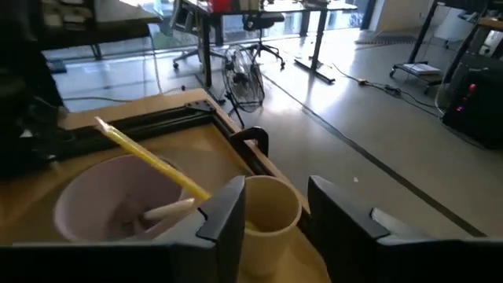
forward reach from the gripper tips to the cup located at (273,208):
6.1 inches
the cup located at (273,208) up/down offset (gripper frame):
down 4.8 inches
